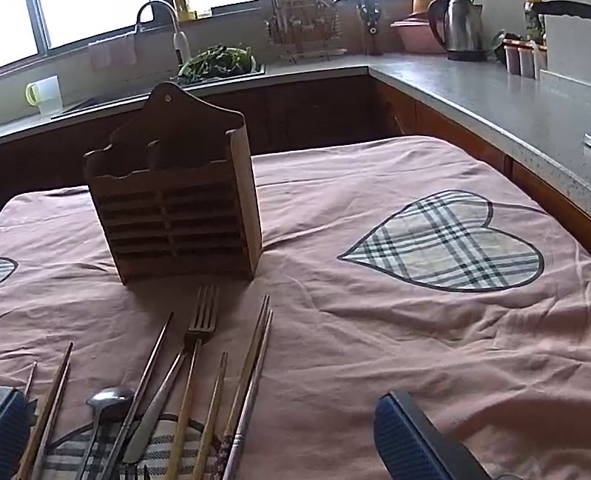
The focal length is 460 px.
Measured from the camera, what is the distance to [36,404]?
0.283m

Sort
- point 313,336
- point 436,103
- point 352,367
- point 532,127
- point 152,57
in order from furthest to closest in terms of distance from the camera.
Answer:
point 152,57 > point 436,103 > point 532,127 > point 313,336 > point 352,367

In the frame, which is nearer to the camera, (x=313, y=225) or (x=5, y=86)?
(x=313, y=225)

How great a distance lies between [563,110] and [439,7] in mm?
922

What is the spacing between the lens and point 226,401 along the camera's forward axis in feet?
0.927

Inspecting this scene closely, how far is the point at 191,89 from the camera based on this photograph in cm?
141.5

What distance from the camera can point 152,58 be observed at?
6.004ft

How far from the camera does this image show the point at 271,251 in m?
0.467

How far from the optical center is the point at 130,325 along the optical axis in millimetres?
370

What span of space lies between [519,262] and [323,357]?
0.689ft

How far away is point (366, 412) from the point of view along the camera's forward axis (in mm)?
259

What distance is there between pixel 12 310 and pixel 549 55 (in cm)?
111.8

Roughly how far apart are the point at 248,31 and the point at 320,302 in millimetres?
1741

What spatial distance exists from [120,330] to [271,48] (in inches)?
67.96

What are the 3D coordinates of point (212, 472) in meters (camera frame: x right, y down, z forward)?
(-0.042, 0.131, 0.230)

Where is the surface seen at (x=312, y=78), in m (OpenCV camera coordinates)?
(0.070, -0.520, 1.418)

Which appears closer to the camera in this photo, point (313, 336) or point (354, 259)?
point (313, 336)

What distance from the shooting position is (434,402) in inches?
10.07

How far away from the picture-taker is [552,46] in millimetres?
842

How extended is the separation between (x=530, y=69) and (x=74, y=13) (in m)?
2.041

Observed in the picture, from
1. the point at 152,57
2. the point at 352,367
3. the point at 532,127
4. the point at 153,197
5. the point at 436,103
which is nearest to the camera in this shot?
the point at 352,367

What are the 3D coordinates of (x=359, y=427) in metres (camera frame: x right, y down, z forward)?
(0.041, 0.108, 0.252)

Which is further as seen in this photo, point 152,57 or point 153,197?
point 152,57
